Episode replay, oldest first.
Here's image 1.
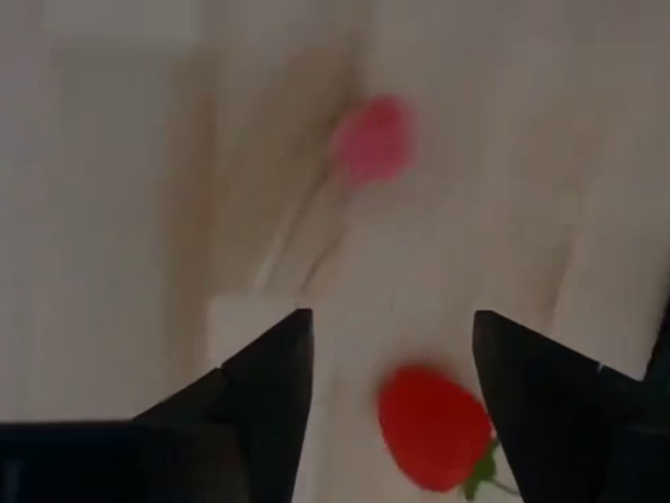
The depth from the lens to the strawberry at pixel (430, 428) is 6 in.
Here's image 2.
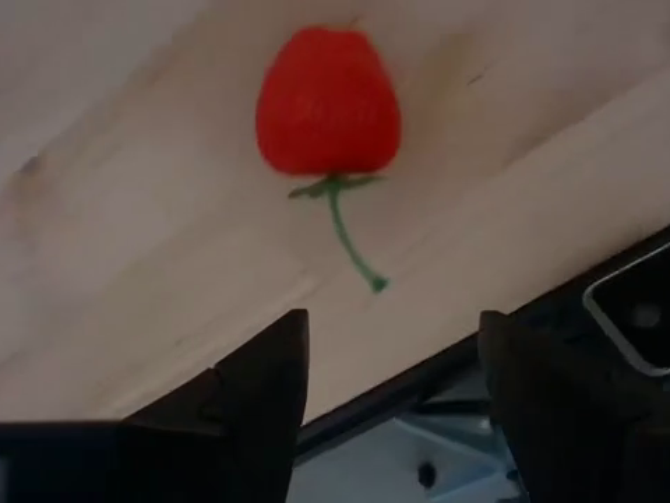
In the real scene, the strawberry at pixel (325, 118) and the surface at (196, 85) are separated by 2 in, point to point.
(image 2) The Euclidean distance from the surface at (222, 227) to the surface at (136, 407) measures 4 in.
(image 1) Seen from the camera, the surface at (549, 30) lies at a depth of 6 in.
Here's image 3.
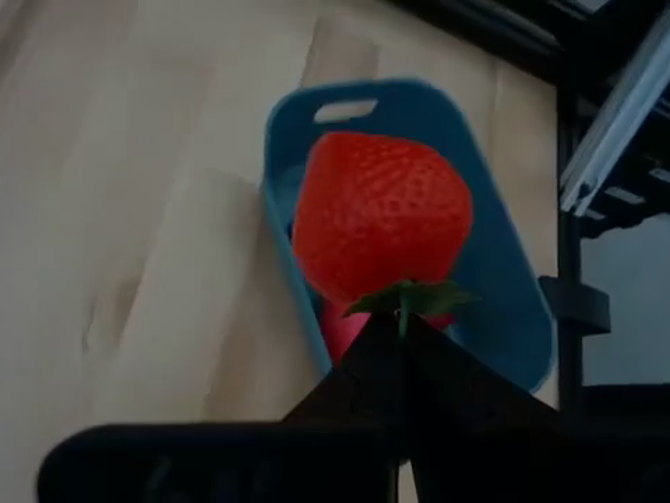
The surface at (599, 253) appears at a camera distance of 53 in.
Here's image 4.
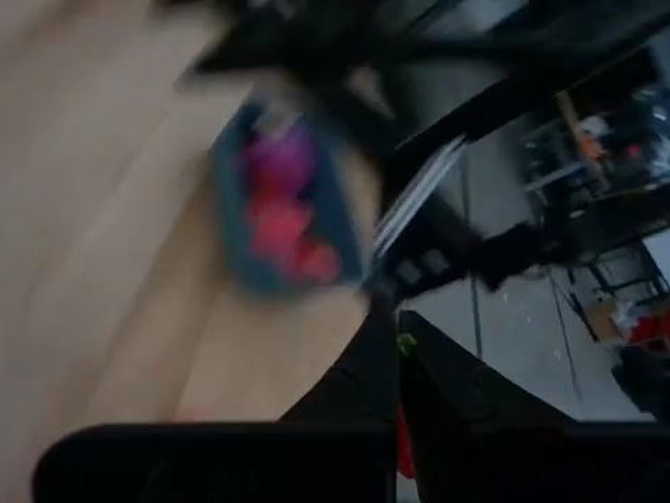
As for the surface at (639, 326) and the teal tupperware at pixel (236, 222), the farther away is the surface at (639, 326).
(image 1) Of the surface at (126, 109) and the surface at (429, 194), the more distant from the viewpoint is the surface at (429, 194).
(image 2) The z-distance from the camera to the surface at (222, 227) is 6 in.
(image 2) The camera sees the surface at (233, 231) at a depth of 6 in.
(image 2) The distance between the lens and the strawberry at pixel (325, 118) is 4 in.
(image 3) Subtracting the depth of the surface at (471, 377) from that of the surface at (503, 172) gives 9 in.
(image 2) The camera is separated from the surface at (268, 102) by 5 in.
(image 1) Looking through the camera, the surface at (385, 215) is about 6 in away.
